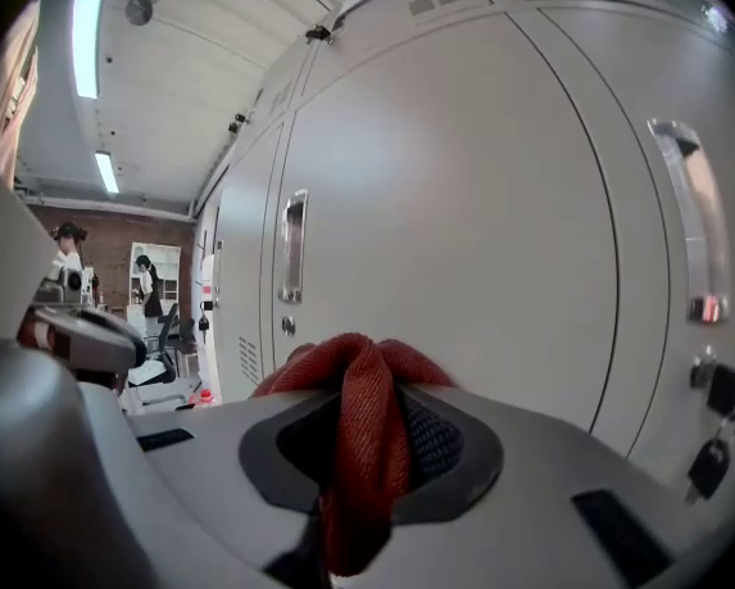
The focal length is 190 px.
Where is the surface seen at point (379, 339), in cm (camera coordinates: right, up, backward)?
(0.7, -2.8, -12.0)

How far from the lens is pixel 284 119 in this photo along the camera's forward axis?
0.691ft

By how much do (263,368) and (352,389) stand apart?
19.2cm

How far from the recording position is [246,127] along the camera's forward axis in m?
0.335

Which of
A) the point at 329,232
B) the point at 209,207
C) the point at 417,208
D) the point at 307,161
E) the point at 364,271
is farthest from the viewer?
the point at 209,207

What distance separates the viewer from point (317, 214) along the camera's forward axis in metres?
0.154

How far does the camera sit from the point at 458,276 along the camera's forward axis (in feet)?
0.298

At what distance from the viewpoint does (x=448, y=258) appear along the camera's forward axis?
0.093m

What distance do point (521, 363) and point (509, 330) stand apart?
1.7cm

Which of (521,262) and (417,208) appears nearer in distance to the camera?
(521,262)

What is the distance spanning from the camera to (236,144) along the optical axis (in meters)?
0.367

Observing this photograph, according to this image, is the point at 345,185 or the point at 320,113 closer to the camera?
the point at 345,185

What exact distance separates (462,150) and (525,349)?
0.354 feet

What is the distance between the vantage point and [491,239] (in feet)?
0.263

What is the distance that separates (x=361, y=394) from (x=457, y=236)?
8.9 centimetres

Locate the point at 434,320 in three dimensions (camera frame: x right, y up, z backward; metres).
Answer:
(0.035, -0.014, -0.099)

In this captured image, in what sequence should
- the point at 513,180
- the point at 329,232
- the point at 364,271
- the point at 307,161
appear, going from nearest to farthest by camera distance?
the point at 513,180 < the point at 364,271 < the point at 329,232 < the point at 307,161

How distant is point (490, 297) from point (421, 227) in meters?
0.052

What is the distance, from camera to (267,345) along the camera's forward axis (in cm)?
21.0

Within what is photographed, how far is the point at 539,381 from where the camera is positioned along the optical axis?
0.068 metres

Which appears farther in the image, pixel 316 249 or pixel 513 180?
pixel 316 249

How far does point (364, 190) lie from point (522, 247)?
4.06 inches

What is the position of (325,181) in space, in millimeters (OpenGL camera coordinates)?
(-37, 96, -149)
